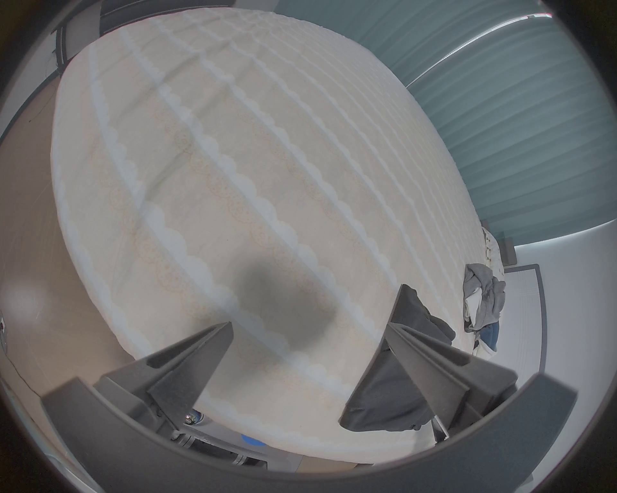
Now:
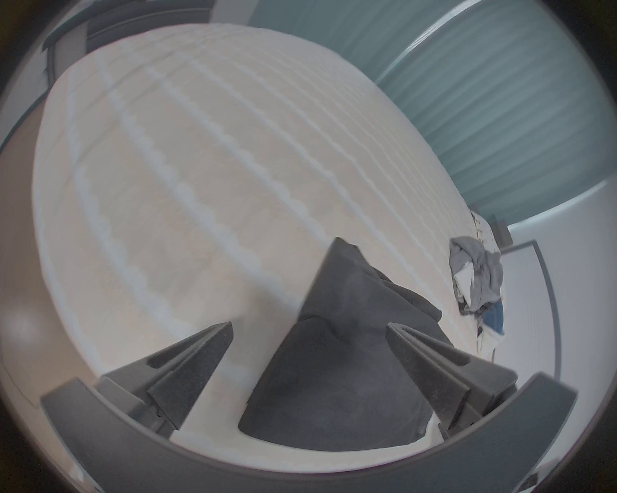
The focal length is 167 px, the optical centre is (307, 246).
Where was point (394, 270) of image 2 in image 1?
[430, 302]
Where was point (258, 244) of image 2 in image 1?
[362, 298]
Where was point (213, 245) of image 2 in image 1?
[335, 305]
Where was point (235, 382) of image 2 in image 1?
[343, 397]
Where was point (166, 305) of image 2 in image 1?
[304, 359]
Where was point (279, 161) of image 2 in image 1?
[370, 215]
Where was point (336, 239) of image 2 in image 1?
[404, 286]
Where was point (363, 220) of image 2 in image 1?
[417, 264]
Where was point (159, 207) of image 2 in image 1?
[288, 273]
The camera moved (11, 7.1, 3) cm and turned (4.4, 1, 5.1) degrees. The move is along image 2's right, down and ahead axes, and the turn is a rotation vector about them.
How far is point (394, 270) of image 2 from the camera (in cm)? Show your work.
In image 1: (430, 302)
Lens distortion: too large to triangulate
Estimated depth ≈ 23.1 cm
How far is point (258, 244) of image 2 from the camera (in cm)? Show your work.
In image 1: (362, 298)
Lens distortion: small
Without the rotation = (362, 298) rotated by (-4.4, -1, -5.1) degrees = (365, 307)
Shift in x = 365 - 258 = 107 px
Pixels from centre = 365 - 307 = 58 px
Depth = (focal length · move right - pixels from centre · move ahead) / shift = (167 · 11 - 58 · 3) / 107 = (1837 - 174) / 107 = 1663 / 107 = 15.5 cm
